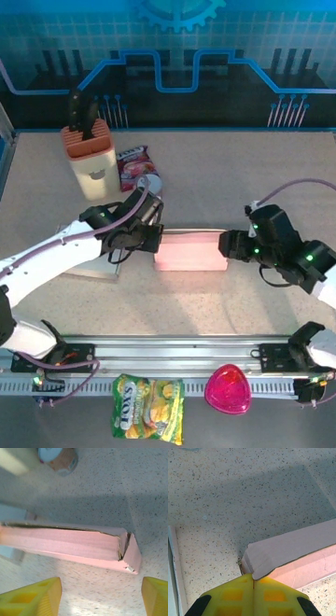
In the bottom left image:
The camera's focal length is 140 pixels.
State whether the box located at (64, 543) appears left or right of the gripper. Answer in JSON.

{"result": "left"}

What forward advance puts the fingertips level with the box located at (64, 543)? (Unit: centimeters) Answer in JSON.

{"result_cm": 6.2}

